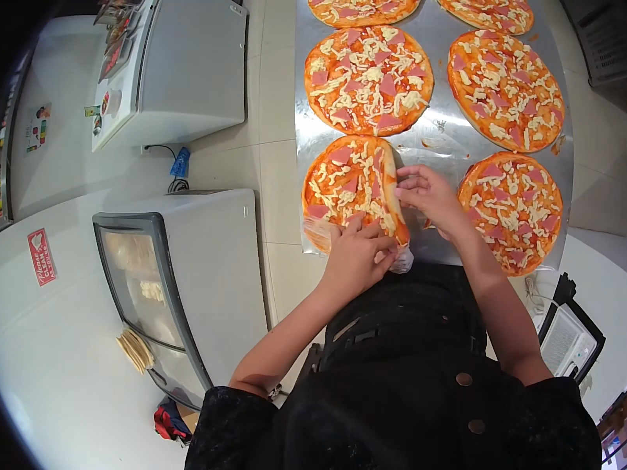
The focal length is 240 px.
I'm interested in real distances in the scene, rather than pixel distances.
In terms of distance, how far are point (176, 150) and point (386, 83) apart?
1.73m

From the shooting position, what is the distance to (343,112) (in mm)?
404

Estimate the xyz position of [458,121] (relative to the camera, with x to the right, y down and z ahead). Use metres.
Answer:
(0.253, -0.210, 0.339)

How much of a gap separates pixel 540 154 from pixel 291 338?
537 mm

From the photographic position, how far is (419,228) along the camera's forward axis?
16.63 inches

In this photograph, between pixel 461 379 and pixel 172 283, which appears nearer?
pixel 461 379

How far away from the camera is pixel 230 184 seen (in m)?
1.51

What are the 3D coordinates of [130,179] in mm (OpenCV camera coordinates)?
(-1369, -427, 1361)

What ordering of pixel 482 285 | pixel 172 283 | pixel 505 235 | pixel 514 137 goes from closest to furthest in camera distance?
1. pixel 482 285
2. pixel 514 137
3. pixel 505 235
4. pixel 172 283

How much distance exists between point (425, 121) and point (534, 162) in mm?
226

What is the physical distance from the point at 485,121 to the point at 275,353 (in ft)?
1.66

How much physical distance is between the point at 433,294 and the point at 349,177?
262 mm

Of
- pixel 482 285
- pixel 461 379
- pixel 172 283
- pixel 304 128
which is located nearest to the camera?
pixel 461 379

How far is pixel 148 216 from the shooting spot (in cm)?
79.4

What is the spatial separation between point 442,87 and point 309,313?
0.45 meters

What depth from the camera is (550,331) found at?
0.59 m

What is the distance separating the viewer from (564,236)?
0.959ft

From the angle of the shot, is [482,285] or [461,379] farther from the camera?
[482,285]

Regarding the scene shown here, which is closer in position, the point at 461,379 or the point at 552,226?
the point at 461,379

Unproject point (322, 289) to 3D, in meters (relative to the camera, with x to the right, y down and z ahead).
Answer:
(0.012, 0.073, 0.315)

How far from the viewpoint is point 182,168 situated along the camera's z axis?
1584 millimetres

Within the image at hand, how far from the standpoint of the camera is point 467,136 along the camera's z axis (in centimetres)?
34.0

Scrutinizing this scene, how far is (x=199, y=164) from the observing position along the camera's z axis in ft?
5.13
